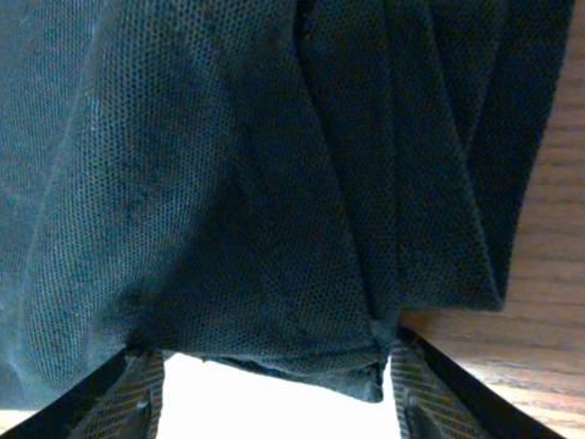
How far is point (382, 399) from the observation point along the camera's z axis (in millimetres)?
98

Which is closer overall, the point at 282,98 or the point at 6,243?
the point at 282,98

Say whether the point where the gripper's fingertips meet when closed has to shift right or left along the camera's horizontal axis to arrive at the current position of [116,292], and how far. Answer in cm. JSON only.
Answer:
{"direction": "left", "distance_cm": 3.4}

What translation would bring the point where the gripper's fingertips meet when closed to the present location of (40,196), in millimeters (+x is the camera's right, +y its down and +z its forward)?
(-61, -40, 5)

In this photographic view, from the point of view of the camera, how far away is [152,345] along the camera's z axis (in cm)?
8.9

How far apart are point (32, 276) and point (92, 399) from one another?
4.3cm

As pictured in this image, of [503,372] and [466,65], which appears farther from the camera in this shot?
[503,372]

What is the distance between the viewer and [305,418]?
0.11 metres

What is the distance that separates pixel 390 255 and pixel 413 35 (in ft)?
0.13

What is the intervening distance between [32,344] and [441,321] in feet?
0.32

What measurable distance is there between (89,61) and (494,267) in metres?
0.09

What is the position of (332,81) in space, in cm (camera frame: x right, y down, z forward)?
(0.7, -2.5, 7.3)

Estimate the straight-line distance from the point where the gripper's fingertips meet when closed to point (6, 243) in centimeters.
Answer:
8.2

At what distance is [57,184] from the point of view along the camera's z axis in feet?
0.26

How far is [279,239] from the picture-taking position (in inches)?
3.17

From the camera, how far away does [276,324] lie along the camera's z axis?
0.09 meters

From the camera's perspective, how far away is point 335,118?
0.07m

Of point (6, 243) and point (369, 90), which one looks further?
point (6, 243)

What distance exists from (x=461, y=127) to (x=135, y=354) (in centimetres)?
7.8

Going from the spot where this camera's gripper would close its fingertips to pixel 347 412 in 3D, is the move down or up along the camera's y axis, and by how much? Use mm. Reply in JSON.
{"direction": "down", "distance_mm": 17}

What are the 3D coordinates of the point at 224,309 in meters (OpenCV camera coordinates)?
(-0.015, 0.020, 0.087)

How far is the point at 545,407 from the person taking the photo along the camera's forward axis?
0.09 m

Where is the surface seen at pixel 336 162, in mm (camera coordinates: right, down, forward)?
(9, -11, 77)

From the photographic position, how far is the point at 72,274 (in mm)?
84
